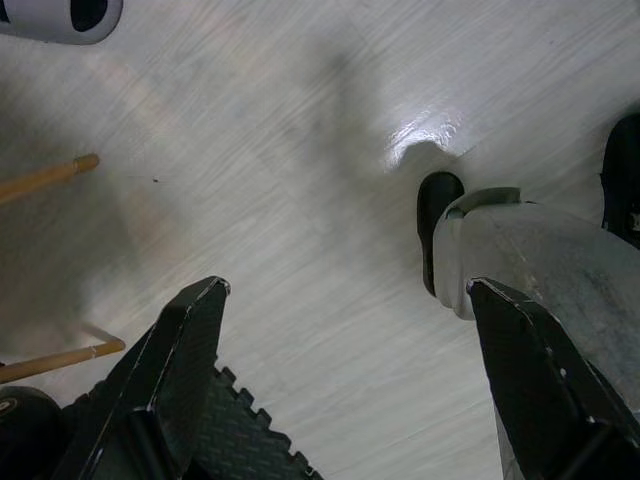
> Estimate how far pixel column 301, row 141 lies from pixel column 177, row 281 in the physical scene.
Approximately 344 mm
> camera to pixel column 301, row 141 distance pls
Approximately 617 mm
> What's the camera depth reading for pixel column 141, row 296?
Approximately 759 mm
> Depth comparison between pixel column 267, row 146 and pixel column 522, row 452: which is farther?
Pixel column 267, row 146
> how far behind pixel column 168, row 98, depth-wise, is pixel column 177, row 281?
Approximately 111 mm
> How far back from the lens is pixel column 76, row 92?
Approximately 652 mm
